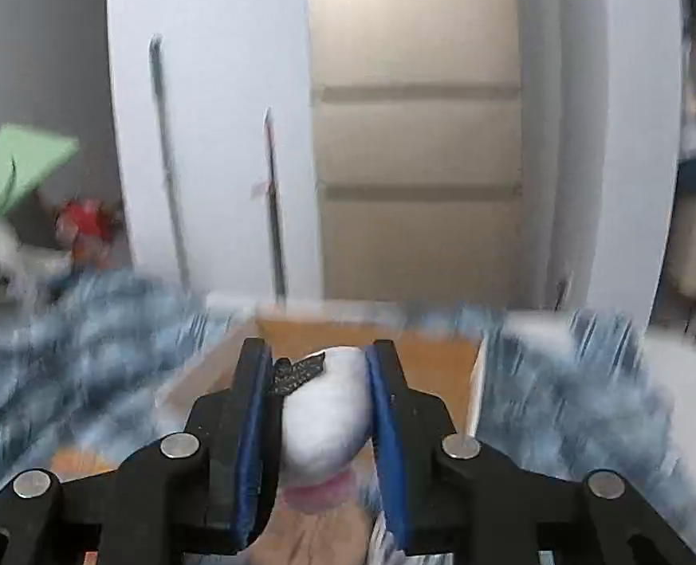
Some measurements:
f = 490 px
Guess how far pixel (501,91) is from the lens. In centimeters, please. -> Pixel (501,91) sits about 106.1 cm away.
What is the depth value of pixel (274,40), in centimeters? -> Close to 154.4 cm.
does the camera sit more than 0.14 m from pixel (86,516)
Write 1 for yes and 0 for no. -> 0
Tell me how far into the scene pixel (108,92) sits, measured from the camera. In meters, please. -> It's 3.270 m away.
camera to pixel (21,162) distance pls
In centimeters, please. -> Close to 14.1 cm.
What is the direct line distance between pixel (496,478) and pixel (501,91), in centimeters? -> The distance is about 115.1 cm.
